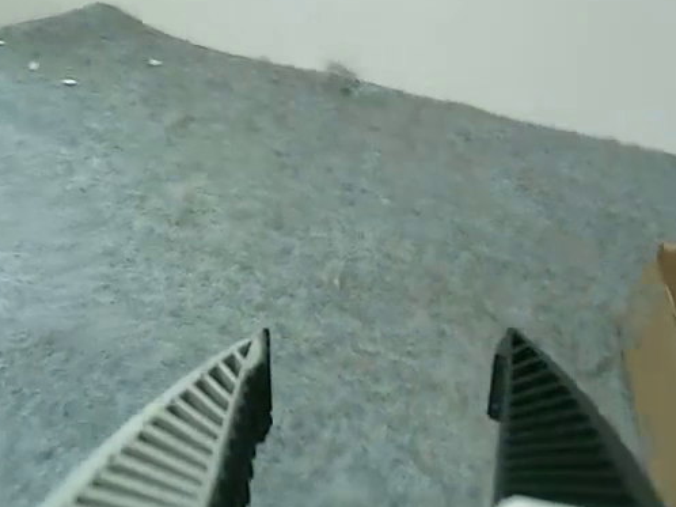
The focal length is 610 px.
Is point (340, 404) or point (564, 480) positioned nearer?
point (564, 480)

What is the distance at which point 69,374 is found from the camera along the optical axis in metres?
0.232

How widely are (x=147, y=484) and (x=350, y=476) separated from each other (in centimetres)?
13.7

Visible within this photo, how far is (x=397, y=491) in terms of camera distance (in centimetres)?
20.9

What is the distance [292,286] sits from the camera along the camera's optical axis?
0.268 m

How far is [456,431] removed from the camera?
22.5cm

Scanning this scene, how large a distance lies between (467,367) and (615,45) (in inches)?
10.95

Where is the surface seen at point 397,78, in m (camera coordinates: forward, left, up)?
(0.464, -0.045, 0.133)

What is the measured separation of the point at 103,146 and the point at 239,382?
0.841ft

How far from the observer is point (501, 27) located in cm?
42.9

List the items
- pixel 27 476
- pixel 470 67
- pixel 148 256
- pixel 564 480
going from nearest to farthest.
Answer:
1. pixel 564 480
2. pixel 27 476
3. pixel 148 256
4. pixel 470 67

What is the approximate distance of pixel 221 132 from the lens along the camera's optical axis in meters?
0.342

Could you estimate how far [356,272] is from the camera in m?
0.277

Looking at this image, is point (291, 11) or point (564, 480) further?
point (291, 11)

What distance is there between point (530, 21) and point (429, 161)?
158 mm

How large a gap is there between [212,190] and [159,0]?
0.798ft

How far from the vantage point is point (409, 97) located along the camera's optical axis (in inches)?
15.08

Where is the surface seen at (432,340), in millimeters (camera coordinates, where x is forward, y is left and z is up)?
(253, -39, -36)

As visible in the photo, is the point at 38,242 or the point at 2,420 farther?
the point at 38,242

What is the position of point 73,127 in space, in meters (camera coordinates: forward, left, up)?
(0.336, 0.145, 0.069)

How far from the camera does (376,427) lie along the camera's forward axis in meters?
0.225

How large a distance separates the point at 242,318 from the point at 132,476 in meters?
0.168

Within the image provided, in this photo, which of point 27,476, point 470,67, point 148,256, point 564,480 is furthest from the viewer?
point 470,67
